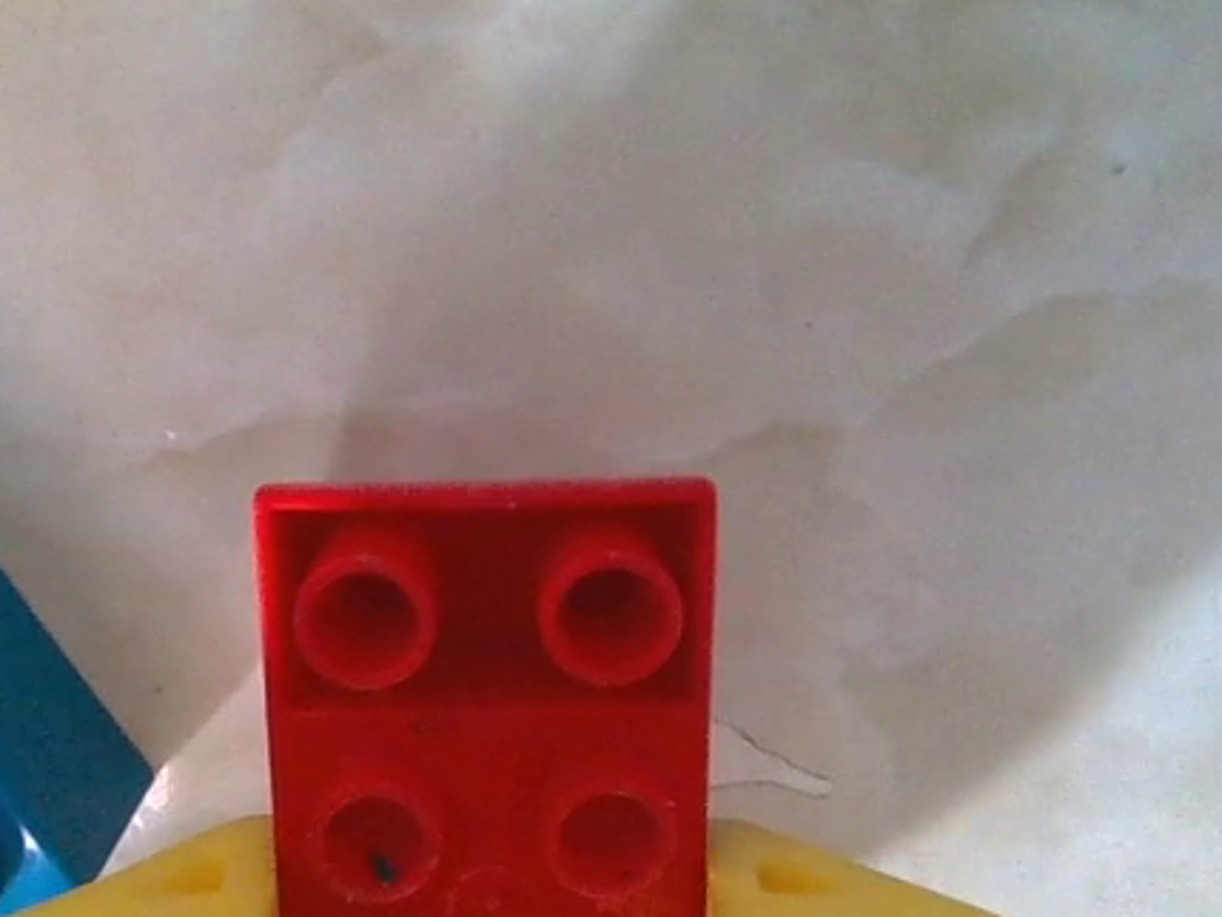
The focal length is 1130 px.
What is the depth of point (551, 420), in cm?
9.4
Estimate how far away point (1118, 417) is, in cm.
9.4
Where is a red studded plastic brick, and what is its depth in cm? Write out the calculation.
Pixel: (491, 647)
Opposite edges: (274, 805), (705, 805)
Size in pixels = 705 − 274 = 431 px
True size ≈ 3.0 cm
Depth = focal length × true size / size in pixels = 1130 × 3.0 / 431 = 7.9 cm
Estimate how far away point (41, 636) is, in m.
0.097
